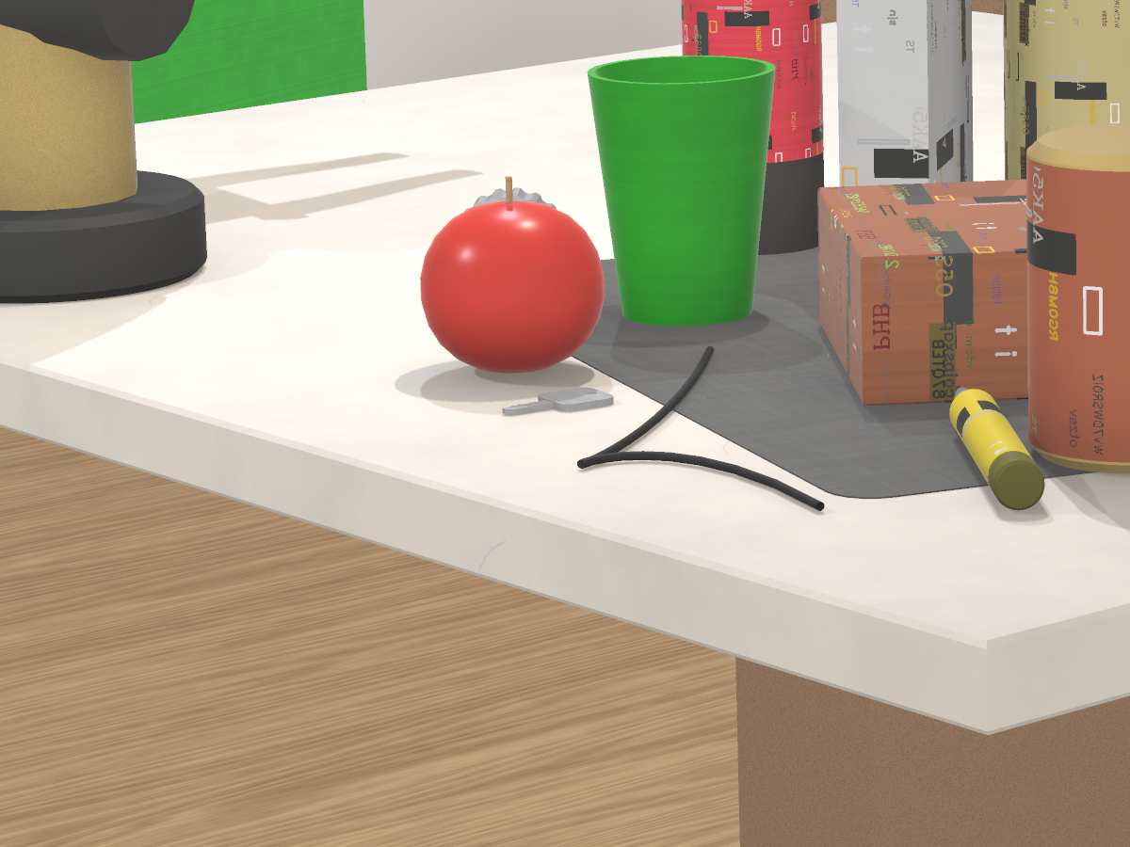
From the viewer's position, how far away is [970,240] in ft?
5.408

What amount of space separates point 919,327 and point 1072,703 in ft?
0.986

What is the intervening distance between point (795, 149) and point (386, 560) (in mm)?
3241

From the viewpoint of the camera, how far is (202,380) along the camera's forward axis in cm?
171.5

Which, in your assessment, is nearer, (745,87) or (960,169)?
(745,87)

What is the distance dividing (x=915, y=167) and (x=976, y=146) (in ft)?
1.227

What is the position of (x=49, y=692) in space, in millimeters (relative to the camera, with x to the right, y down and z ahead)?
(-536, 279, 4653)

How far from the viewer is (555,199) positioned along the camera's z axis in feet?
6.795

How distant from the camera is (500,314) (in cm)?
167.4

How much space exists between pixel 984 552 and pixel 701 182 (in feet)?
1.213

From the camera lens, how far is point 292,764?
14.374 ft

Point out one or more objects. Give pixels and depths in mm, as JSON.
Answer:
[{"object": "marker", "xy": [996, 449], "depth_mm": 1496}]

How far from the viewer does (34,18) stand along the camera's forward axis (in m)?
1.861

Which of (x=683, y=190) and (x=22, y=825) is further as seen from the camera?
(x=22, y=825)

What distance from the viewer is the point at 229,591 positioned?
16.474ft

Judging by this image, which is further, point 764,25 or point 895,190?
point 764,25

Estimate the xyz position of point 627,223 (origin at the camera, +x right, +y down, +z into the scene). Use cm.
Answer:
(2.5, -8.0, 178.0)

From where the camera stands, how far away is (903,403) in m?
1.636
